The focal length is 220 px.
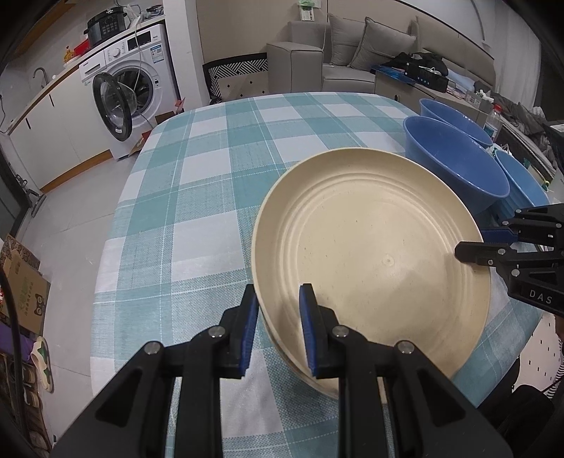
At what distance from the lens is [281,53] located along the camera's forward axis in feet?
3.09

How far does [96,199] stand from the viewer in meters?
0.98

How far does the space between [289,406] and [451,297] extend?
15.8 centimetres

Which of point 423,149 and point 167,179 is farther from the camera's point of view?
point 167,179

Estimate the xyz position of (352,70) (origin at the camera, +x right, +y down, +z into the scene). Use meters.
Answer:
(0.492, -1.114, 1.106)

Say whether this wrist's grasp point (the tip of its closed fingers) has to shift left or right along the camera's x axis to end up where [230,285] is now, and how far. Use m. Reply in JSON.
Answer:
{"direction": "left", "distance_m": 0.045}

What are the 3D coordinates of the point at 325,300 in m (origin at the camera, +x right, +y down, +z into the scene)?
(0.030, 0.045, 0.140)

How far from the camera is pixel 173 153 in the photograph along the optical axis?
1.092ft

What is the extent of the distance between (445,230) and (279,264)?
0.523ft

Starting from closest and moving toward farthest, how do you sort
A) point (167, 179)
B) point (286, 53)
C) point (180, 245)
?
point (180, 245)
point (167, 179)
point (286, 53)

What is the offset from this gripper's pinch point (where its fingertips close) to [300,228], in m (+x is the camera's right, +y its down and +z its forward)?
(0.015, -0.039, 0.034)

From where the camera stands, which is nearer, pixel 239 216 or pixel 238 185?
pixel 239 216

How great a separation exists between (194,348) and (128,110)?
1.19 meters

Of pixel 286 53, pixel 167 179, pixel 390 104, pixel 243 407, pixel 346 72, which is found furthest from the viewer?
pixel 346 72

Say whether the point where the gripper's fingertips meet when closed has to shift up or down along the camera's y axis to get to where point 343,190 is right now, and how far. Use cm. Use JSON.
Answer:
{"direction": "up", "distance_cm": 7.3}

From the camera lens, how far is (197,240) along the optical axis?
22.0 cm

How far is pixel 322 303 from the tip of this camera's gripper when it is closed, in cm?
3.2

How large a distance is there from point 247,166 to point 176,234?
137mm

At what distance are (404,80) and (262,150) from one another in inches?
31.09

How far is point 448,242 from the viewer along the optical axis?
157 millimetres

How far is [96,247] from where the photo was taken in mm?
770

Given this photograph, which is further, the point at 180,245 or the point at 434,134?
the point at 434,134

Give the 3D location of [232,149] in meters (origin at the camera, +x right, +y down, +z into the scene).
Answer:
(-0.078, -0.136, 0.323)

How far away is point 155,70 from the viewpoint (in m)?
0.83

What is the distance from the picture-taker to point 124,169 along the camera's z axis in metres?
1.13

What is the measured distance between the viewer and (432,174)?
0.534 ft

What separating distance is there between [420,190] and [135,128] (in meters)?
1.55
